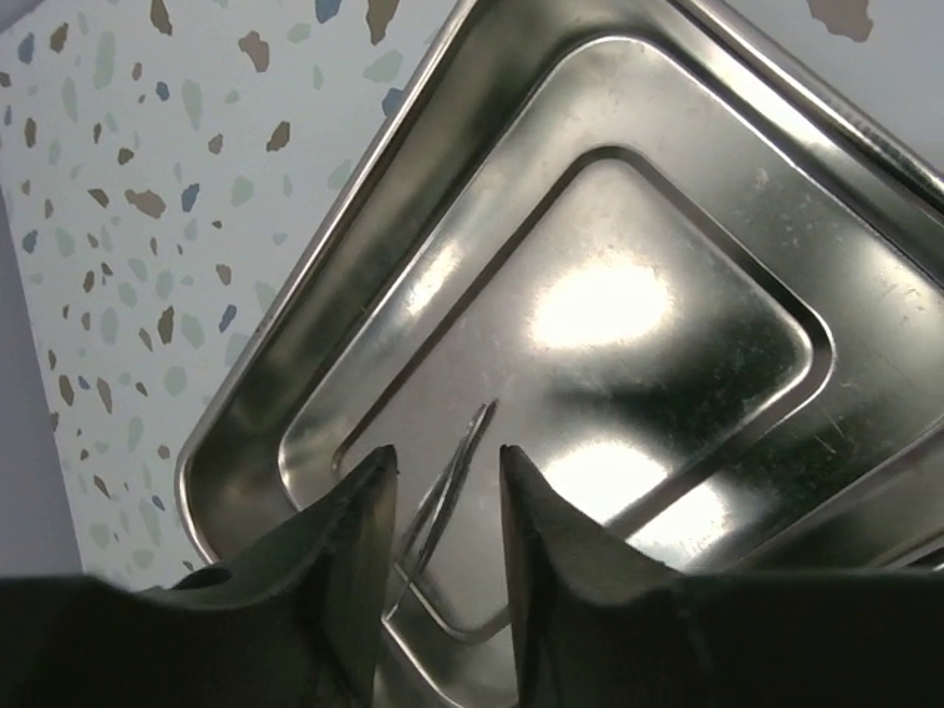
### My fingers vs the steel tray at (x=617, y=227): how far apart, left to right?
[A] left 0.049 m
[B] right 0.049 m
B

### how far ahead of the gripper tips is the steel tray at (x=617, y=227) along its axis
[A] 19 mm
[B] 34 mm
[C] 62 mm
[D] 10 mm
C

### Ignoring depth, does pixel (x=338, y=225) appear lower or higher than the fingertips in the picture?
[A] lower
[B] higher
B

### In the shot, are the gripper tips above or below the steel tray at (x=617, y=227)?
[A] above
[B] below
B

